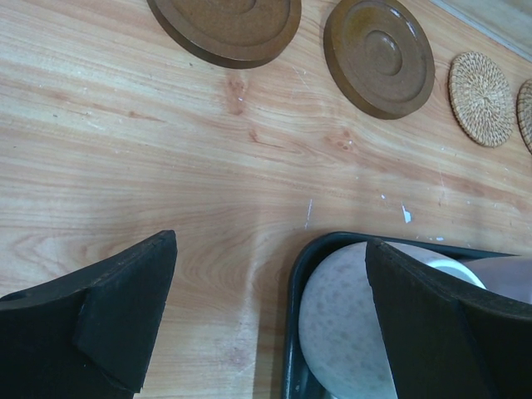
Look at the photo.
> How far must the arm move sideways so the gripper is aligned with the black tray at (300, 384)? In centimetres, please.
Something like 2.0 cm right.
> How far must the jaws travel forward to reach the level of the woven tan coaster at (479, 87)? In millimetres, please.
217 mm.
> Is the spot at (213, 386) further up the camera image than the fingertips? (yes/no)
No.
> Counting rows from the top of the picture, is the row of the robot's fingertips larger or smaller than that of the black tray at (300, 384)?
The row number is smaller for the robot's fingertips.
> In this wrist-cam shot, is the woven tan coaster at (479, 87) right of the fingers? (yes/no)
Yes.
